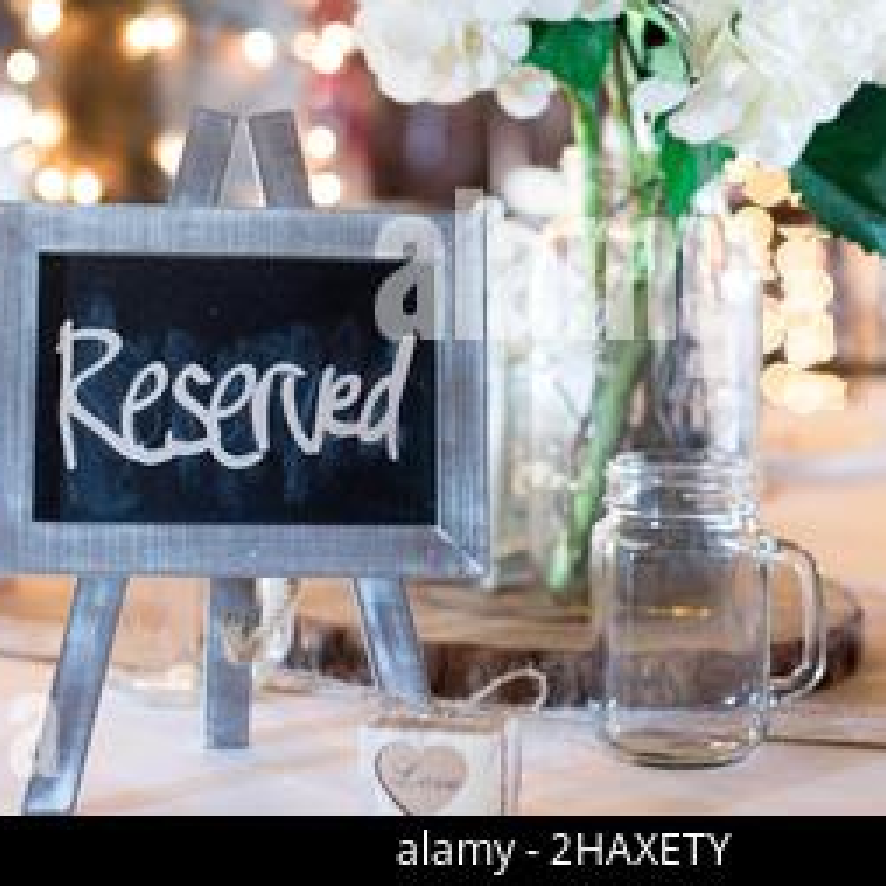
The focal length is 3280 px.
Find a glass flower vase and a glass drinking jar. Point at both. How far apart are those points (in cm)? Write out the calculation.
Glass flower vase: pixel (628, 369), depth ≈ 150.9 cm
Glass drinking jar: pixel (691, 611), depth ≈ 135.1 cm
Difference across the image ≈ 10.0 cm
Depth difference = 150.9 - 135.1 = 15.8 cm
Distance = sqrt(difference across the image^2 + depth difference^2) = sqrt(10.0^2 + 15.8^2) = 18.7 cm
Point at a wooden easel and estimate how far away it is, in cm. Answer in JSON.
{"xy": [222, 590], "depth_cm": 136.6}
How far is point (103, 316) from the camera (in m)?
1.28
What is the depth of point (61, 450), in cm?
127.1
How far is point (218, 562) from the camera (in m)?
1.27
